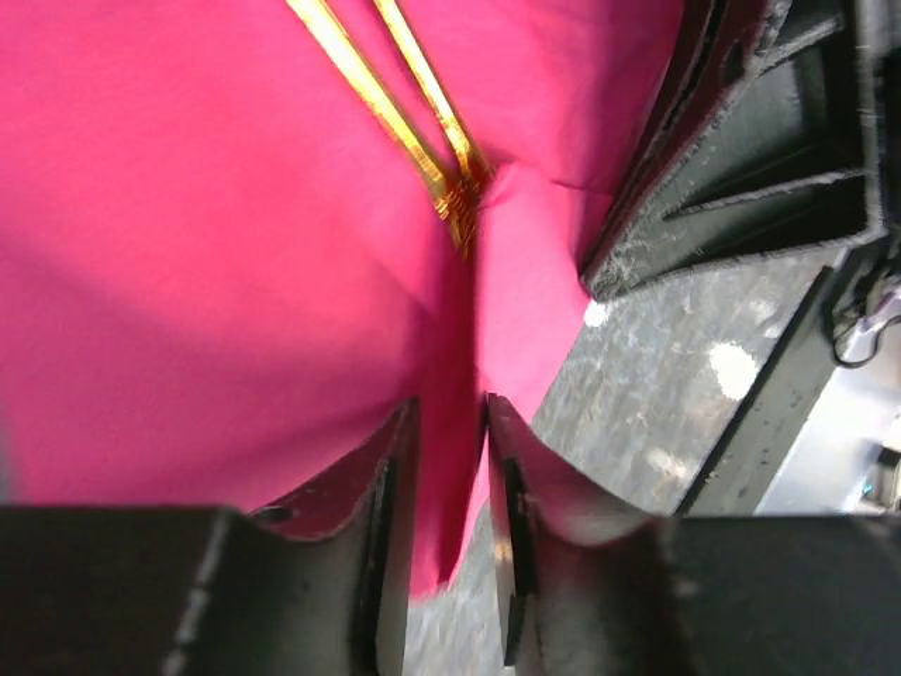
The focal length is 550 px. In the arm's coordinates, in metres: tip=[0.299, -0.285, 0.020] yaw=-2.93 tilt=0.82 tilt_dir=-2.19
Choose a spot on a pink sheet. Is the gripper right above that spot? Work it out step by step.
Pink sheet: at (232, 271)
Where the gripper would land: (431, 396)
Error right in the picture ≈ -0.049 m
Error up in the picture ≈ 0.044 m
Picture right, in the arm's axes = (cos(yaw), sin(yaw)) = (cos(-2.93), sin(-2.93)) = (-0.978, -0.210)
Picture up, in the arm's axes = (-sin(yaw), cos(yaw)) = (0.210, -0.978)
Move = error right * picture right + error up * picture up = -0.049 * (-0.978, -0.210) + 0.044 * (0.210, -0.978) = (0.057, -0.033) m
Target = tip + move = (0.299, -0.285) + (0.057, -0.033) = (0.356, -0.318) m
Distance to move = sqrt(0.057^2 + (-0.033)^2) = 0.066 m
Lined up (within 0.02 m)? 0.066 >= 0.02, so no
